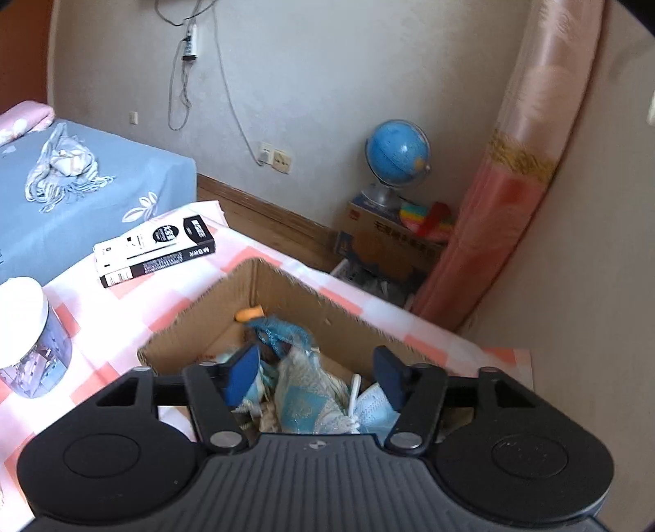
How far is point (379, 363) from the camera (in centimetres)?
11.3

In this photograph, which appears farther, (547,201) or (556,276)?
(547,201)

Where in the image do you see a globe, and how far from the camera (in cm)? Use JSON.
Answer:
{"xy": [396, 153], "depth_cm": 81.3}

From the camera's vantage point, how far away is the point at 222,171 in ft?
4.631

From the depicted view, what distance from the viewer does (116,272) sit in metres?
0.297

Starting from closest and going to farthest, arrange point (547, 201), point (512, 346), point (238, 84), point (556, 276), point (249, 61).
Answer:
point (556, 276)
point (512, 346)
point (547, 201)
point (249, 61)
point (238, 84)

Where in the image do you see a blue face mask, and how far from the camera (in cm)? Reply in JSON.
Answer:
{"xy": [375, 413], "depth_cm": 18.8}

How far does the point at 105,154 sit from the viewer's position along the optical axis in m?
0.707

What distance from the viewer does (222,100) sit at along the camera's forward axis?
3.848 ft

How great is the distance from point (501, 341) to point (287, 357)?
442 millimetres

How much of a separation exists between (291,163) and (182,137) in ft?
2.280

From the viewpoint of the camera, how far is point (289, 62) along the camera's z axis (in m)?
0.958

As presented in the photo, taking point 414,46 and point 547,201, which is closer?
point 547,201

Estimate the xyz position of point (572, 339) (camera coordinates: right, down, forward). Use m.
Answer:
(0.300, 0.070, 0.263)

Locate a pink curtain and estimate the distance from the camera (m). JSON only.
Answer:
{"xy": [519, 172], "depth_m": 0.500}

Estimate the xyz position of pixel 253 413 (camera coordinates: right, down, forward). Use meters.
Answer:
(-0.045, 0.092, 0.195)

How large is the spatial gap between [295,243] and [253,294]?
1.052 m

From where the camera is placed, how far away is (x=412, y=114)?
894mm

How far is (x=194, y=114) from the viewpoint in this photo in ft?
4.204

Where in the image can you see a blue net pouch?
(278, 332)

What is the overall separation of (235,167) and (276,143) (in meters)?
0.282
